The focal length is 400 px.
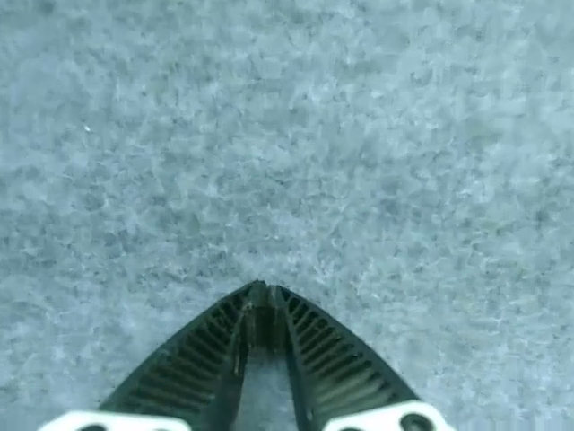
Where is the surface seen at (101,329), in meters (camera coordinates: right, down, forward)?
(-0.063, 0.037, 0.131)

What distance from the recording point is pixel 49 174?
138 millimetres

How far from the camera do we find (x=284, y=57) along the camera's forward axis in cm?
13.6

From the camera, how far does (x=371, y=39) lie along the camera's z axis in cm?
13.5

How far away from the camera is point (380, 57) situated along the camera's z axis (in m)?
0.135

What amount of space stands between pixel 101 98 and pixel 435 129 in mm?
113

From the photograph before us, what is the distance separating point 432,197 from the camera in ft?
0.446

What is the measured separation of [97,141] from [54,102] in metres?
0.019

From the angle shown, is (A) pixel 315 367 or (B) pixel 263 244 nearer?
(A) pixel 315 367

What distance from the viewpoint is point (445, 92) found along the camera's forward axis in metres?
0.135

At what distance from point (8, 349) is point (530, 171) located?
181 millimetres

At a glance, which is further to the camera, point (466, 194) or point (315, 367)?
point (466, 194)

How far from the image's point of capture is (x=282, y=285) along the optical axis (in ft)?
0.450

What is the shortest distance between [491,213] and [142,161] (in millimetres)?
119

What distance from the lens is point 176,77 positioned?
0.449 feet

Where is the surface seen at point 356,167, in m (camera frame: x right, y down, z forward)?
(0.020, -0.016, 0.136)

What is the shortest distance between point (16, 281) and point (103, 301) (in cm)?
2.9

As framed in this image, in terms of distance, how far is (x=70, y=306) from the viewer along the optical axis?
0.430 ft

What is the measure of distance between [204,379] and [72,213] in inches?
3.23

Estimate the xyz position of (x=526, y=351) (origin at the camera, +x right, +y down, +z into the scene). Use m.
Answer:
(0.076, 0.045, 0.136)
